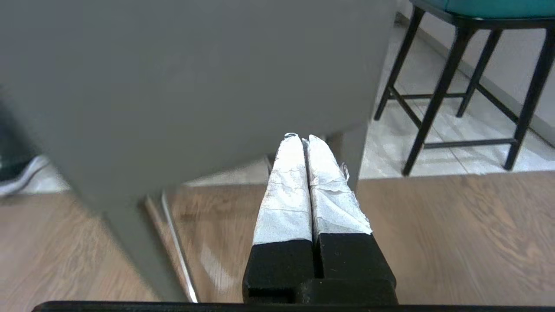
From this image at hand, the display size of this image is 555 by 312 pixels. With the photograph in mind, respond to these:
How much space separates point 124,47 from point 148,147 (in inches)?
3.93

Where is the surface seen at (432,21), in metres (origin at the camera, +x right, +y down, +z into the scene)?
(1.057, -0.938, 1.898)

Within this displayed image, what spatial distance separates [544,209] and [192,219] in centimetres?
117.9

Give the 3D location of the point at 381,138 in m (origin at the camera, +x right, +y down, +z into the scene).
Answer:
(0.458, -0.095, 1.241)

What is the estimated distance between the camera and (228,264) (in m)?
0.83

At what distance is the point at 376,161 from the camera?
1134 millimetres

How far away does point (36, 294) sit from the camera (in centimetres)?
78.3

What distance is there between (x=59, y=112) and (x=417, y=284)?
2.841 feet

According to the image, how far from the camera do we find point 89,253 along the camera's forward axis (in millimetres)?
867

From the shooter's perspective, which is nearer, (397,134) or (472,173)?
(472,173)

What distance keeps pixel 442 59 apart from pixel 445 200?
1.28 meters

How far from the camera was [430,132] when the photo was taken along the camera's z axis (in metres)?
1.26

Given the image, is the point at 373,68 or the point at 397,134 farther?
the point at 397,134

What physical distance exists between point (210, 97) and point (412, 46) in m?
2.13

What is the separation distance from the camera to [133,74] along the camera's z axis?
0.24 metres

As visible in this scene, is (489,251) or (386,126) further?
(386,126)

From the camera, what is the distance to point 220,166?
1.131ft

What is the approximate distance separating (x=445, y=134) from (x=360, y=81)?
1.10 meters

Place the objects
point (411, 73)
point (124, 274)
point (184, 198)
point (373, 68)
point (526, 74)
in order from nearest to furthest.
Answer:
1. point (373, 68)
2. point (124, 274)
3. point (184, 198)
4. point (526, 74)
5. point (411, 73)

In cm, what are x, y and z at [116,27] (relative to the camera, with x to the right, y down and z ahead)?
(-12.1, -9.9, 21.1)

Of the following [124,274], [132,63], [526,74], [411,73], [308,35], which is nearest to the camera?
[132,63]

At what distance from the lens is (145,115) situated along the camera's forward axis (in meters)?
0.26

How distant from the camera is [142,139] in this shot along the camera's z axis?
0.906 feet
